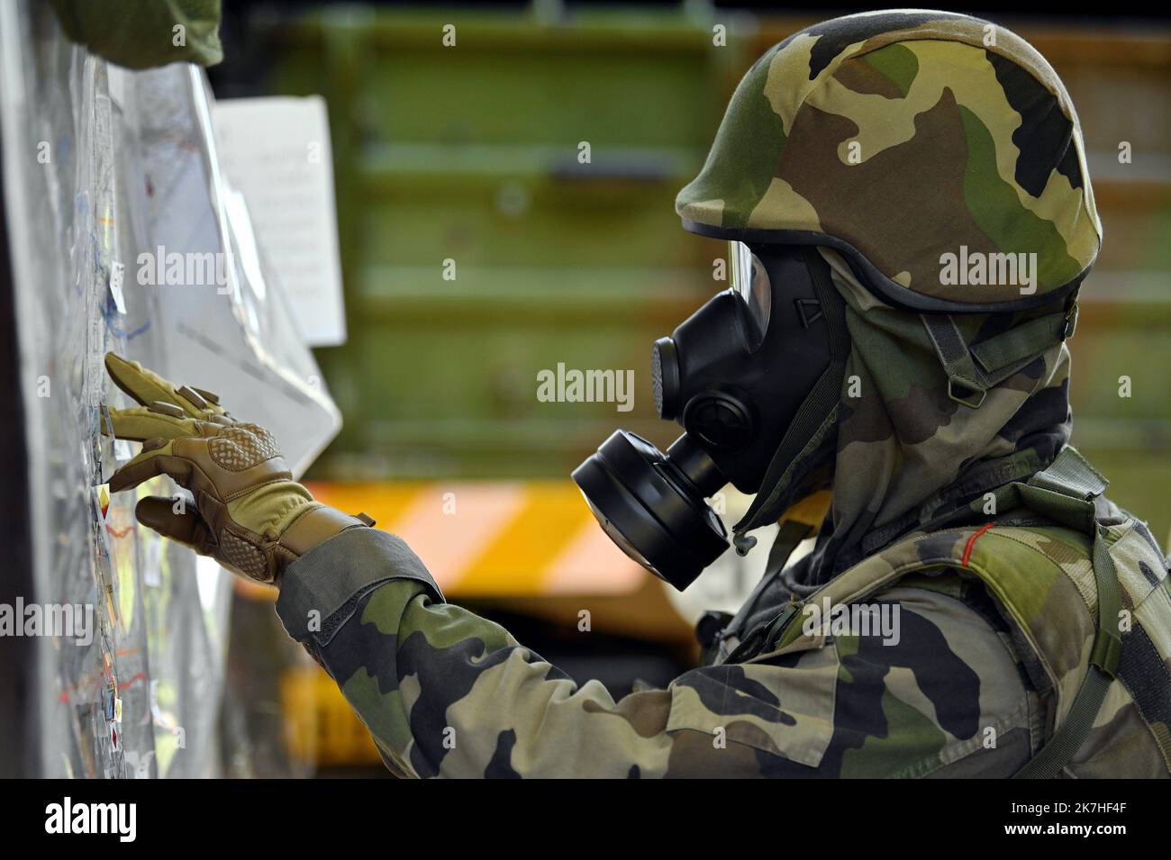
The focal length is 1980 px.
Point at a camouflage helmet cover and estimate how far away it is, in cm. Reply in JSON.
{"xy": [908, 158], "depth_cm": 129.8}
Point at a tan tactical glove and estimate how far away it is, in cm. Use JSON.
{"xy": [217, 479], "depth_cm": 129.8}
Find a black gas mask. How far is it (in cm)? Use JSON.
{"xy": [715, 411], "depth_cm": 135.7}
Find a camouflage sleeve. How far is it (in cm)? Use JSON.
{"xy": [640, 734], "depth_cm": 122.5}
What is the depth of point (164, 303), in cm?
148.5
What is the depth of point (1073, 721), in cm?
121.4
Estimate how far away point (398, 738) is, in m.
1.232
